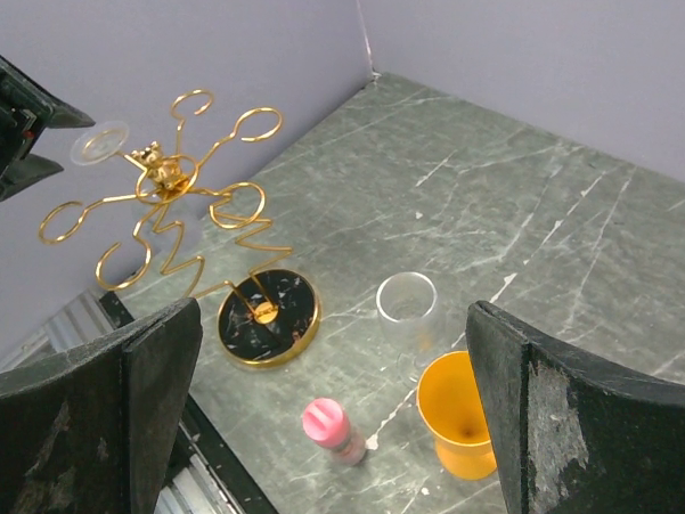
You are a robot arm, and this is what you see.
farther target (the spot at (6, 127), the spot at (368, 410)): The spot at (368, 410).
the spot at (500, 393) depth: 11.8 centimetres.
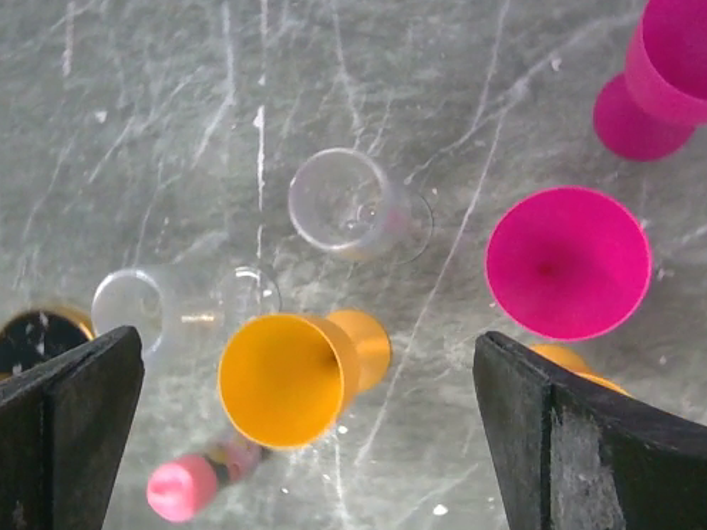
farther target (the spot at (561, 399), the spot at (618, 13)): The spot at (618, 13).
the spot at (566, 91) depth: 46.2 centimetres.
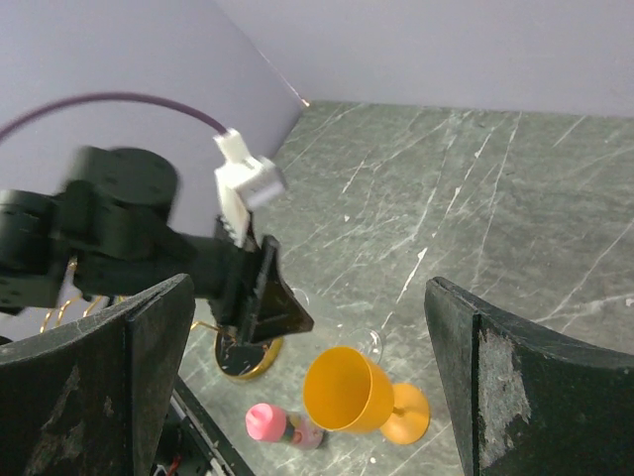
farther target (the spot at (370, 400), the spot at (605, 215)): The spot at (605, 215).
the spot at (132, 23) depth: 73.1 centimetres.
